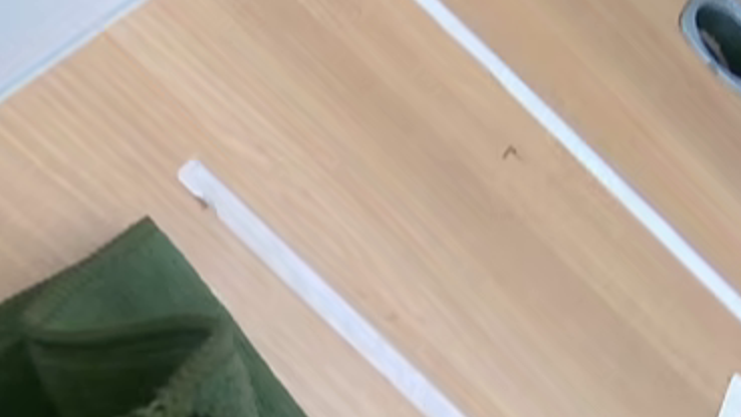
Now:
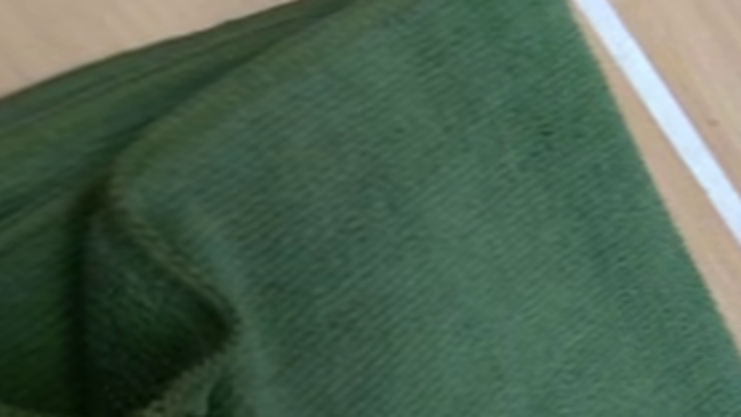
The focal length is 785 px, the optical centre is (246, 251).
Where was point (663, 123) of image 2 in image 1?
[341, 330]
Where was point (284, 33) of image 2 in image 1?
out of view
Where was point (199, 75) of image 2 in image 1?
out of view
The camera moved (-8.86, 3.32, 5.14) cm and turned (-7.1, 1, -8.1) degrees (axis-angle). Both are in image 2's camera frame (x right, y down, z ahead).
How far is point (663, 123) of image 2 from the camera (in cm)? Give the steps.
In image 1: (341, 330)
Lens distortion: small
Corrected for the turn = (341, 330) rotated by (7.1, -1, 8.1) degrees = (322, 244)
Parallax in x = 322 - 663 = -341 px
Pixels from centre = 322 - 246 = 76 px
Depth = (focal length * move right - pixels from centre * move ahead) / parallax = (785 * (-8.86) - 76 * 5.14) / (-341) = (-6955.1 - 390.64) / (-341) = -7345.74 / (-341) = 21.5 cm
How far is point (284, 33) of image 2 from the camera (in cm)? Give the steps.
In image 1: out of view, so can't triangulate
Depth ~ 16.1 cm
